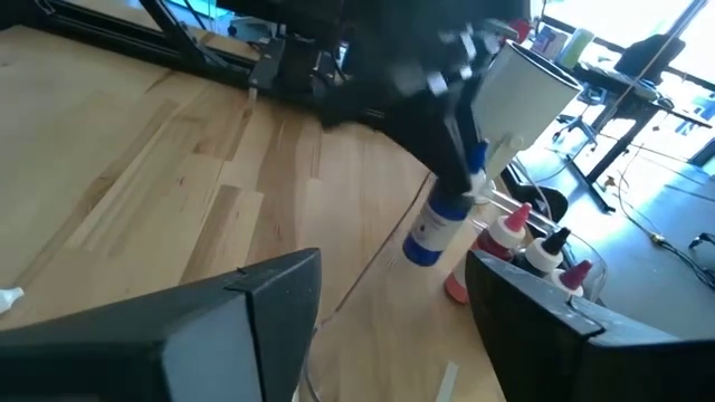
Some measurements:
the depth at the bottle at (439, 219)? Measure in meters.
Around 0.28 m
For point (663, 225) and point (566, 40), how much farther from the camera is the first? Measure in meters.
Around 0.74 m
Is point (232, 357) nearer to the camera than point (680, 94), or the other way round?
Point (232, 357)
Give the 3D distance separating point (356, 132) and the bottle at (439, 219). Measure in meters.
Around 0.31 m
Taking depth into account, what's the distance between point (675, 39) and point (420, 168)? Measure in meters.
Around 2.84 m
